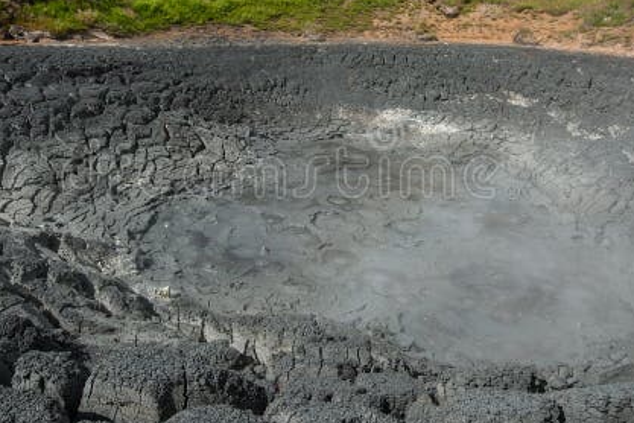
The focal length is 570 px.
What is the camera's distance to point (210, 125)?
10.5 m

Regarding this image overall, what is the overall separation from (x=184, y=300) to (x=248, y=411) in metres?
3.34

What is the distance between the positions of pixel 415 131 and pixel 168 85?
4905 mm

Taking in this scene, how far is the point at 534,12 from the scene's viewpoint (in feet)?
52.2

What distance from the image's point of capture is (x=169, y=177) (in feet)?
30.5

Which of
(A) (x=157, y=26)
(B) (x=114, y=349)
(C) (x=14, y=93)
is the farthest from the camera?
(A) (x=157, y=26)

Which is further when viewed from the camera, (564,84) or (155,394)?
(564,84)

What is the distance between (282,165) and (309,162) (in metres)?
0.52

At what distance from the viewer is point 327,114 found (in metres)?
11.6

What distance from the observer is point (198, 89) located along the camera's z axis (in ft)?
35.9

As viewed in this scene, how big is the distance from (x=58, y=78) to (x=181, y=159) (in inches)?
107

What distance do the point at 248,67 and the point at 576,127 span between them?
6.48m

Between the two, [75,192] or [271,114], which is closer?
[75,192]

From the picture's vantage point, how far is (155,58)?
11.1 metres

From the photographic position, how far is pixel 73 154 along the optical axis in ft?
29.2

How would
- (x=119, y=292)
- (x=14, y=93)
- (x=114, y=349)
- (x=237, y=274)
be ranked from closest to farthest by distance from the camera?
(x=114, y=349) → (x=119, y=292) → (x=237, y=274) → (x=14, y=93)

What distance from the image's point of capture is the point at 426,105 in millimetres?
11734

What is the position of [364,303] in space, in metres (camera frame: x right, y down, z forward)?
(0.54, 1.07, 7.01)

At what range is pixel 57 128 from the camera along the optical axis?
9097 mm

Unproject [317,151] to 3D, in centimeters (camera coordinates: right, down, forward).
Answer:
(-2, -115, 1065)

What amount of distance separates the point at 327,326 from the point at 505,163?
18.9 ft

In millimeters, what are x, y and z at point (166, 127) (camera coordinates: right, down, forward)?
(-2684, -1515, 9953)

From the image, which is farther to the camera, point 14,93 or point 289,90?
point 289,90
